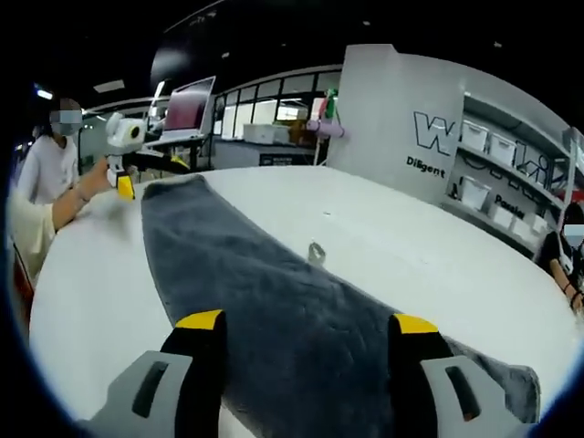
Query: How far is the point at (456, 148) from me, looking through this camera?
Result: That's 121.9 centimetres.
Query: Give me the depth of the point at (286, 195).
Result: Roughly 47.1 centimetres.
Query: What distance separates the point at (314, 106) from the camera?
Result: It's roughly 332.2 centimetres from the lens.
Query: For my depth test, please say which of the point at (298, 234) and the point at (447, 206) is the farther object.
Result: Probably the point at (447, 206).
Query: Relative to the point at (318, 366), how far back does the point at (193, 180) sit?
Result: By about 27.4 centimetres.
